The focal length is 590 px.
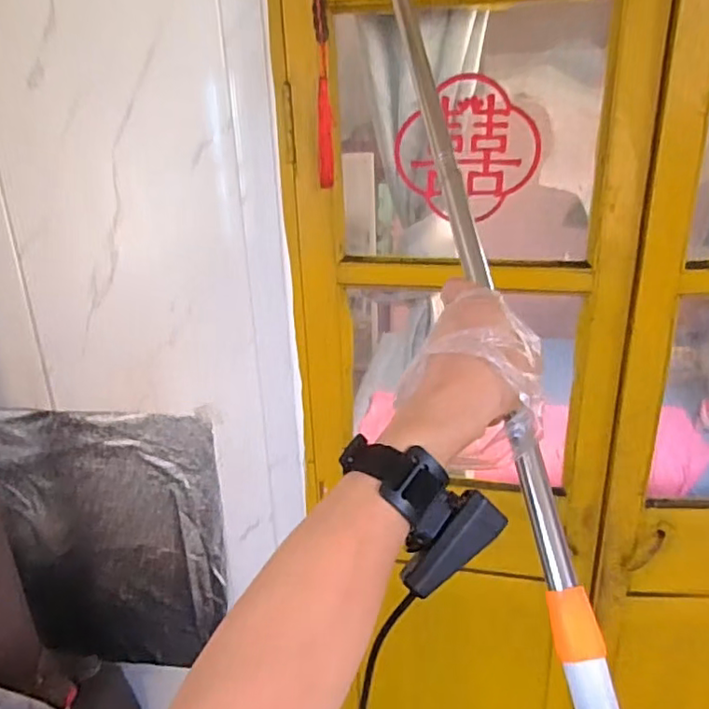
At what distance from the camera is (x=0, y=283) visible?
105.1 cm

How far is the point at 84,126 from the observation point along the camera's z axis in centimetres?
91.8

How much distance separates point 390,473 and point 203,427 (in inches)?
31.72

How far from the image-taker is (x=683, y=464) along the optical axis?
8.090 ft

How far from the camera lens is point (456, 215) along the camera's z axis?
473 millimetres

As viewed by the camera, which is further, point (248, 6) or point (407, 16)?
point (248, 6)

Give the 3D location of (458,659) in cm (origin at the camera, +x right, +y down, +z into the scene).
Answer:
(25.8, 75.5, 145.8)

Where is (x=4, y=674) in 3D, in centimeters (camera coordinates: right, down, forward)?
(-64.6, 59.2, 109.4)

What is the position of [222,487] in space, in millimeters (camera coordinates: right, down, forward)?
(-247, 249, 1108)

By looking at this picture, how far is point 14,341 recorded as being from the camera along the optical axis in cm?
108.7

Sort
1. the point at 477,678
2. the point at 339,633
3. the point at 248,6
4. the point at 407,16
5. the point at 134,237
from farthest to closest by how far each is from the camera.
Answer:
1. the point at 477,678
2. the point at 134,237
3. the point at 248,6
4. the point at 407,16
5. the point at 339,633

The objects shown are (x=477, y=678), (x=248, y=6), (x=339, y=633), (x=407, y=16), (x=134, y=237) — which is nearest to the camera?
(x=339, y=633)

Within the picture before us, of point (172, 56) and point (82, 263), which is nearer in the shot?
point (172, 56)

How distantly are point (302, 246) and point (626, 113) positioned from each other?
0.478 m

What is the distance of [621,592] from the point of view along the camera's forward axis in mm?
1010

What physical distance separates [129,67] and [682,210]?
80.2 centimetres

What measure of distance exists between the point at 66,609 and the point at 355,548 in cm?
125.2

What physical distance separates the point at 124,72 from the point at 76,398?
22.64 inches

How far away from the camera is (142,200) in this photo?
0.936 m

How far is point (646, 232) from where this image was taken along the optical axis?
79.7 centimetres

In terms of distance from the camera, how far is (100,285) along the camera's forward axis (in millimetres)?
1009

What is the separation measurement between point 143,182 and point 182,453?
1.599ft
